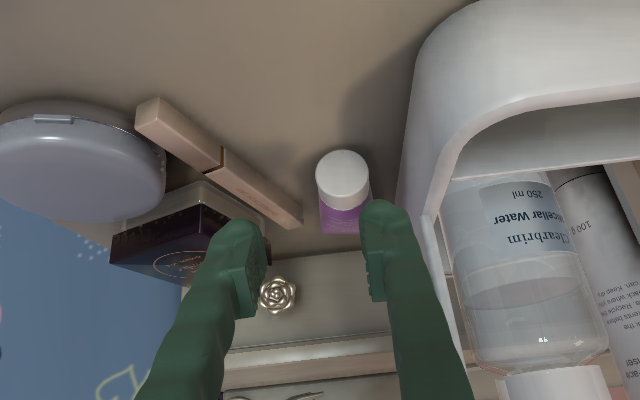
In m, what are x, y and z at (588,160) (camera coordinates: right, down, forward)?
(0.107, -0.016, 0.176)

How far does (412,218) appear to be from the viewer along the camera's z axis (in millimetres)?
225

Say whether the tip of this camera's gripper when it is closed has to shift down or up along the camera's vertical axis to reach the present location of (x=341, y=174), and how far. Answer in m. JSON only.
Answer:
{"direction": "up", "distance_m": 0.029}

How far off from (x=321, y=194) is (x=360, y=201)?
0.83 inches

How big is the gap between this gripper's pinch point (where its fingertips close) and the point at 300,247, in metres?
0.18

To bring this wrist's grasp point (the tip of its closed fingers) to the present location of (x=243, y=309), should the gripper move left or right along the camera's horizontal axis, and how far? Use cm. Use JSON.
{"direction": "left", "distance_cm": 2.1}

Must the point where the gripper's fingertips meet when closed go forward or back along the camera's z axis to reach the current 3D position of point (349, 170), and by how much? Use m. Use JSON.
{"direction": "forward", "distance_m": 0.055}

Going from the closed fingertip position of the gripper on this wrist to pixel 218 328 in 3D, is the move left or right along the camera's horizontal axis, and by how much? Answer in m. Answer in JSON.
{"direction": "left", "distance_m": 0.023}

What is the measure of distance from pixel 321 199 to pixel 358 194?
0.03m

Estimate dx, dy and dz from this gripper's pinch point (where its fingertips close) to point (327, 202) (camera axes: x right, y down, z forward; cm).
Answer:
(0.7, -1.5, 6.4)

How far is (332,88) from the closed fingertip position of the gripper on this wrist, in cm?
6.9

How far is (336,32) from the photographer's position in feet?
0.55

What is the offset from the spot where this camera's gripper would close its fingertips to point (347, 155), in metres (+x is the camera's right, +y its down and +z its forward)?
(0.017, -0.039, 0.059)

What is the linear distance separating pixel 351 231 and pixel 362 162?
0.272 feet

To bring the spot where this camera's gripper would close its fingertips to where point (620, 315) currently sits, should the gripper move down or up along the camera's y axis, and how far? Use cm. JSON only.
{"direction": "down", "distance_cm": 3.9}

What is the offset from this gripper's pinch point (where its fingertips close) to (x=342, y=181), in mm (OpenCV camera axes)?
(14, -25, 53)

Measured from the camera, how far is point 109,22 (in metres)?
0.15

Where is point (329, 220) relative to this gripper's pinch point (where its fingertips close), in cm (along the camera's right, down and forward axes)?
(0.9, -0.4, 9.5)

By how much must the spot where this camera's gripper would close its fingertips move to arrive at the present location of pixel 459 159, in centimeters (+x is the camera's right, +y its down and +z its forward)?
(6.0, -3.3, 0.9)

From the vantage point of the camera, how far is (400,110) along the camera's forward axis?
0.21m
